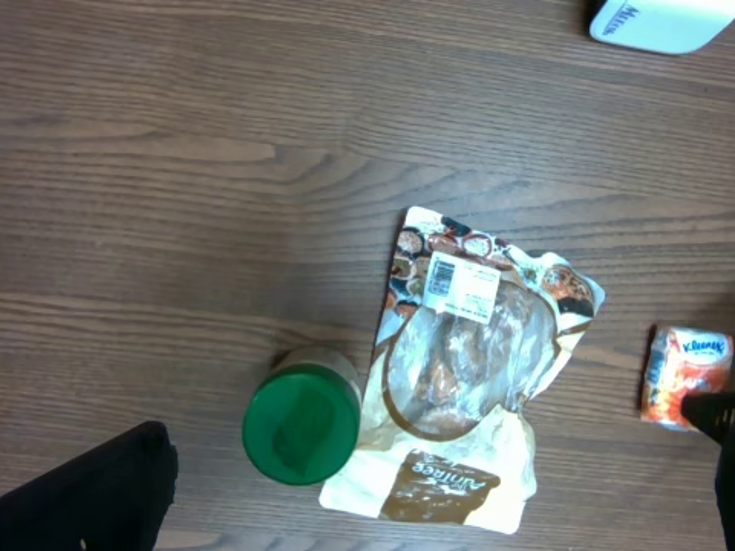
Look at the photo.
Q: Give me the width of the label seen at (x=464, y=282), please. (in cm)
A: 4.8 centimeters
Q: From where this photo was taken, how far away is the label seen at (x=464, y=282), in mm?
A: 340 millimeters
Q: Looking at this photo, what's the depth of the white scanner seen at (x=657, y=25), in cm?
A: 34.4 centimeters
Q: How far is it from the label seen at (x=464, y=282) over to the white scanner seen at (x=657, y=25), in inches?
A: 8.8 inches
